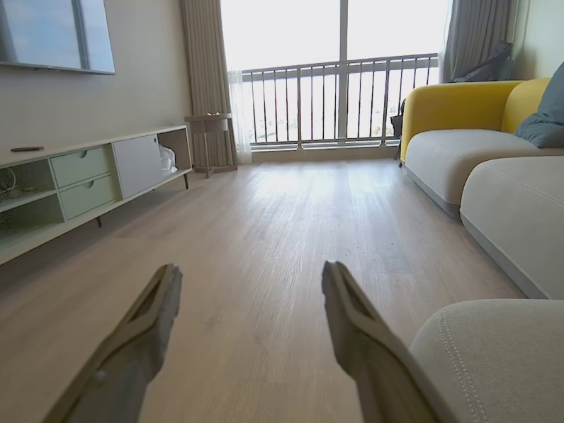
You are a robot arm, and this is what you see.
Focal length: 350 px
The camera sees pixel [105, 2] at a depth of 2.13 meters.
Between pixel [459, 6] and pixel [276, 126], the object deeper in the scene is pixel [276, 126].
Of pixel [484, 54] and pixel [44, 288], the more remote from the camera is pixel [484, 54].
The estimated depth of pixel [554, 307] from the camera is 0.45 meters.
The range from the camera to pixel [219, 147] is 3.19 meters.
